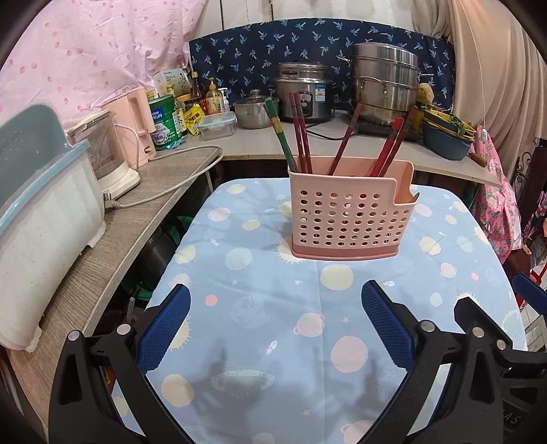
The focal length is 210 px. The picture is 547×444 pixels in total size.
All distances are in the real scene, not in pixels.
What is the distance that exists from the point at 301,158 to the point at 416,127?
2.487 feet

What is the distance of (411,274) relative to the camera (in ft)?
0.91

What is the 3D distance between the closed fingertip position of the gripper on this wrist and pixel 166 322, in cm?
7.2

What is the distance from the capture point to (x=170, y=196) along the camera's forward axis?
39.1 centimetres

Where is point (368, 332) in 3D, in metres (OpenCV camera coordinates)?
(0.121, 0.143, 0.224)

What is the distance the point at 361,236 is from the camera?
29.0 centimetres

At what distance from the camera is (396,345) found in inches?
2.55

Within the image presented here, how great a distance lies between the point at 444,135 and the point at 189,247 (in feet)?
2.73

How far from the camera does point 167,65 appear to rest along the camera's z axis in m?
0.74

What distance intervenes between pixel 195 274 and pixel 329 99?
81.1 cm

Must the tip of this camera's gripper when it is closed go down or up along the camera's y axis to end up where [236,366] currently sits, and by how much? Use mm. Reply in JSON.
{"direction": "down", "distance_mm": 141}

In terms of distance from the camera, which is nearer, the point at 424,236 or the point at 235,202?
the point at 424,236

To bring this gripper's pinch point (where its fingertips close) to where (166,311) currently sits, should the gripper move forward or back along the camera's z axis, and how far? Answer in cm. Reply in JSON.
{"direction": "back", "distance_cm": 4.9}

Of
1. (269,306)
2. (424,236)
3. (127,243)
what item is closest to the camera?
(269,306)

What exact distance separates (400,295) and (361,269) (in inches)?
2.95

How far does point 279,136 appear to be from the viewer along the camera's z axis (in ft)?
0.68

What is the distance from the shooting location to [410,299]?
0.809ft

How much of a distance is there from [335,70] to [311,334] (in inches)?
43.69

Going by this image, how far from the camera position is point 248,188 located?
1.668 ft

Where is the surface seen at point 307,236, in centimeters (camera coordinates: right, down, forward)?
(4.9, 2.1, 30.7)

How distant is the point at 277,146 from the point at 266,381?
594 mm

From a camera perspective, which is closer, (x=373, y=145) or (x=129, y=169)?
(x=129, y=169)

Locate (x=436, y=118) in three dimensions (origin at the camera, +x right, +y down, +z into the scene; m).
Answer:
(0.566, -0.362, 0.502)

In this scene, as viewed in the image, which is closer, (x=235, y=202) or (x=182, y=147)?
(x=235, y=202)

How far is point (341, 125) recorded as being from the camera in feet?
2.55

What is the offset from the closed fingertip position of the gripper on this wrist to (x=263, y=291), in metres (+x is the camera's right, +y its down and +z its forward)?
(-0.016, 0.065, 0.161)

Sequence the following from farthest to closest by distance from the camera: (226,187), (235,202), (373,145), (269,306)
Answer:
(373,145) > (226,187) > (235,202) > (269,306)
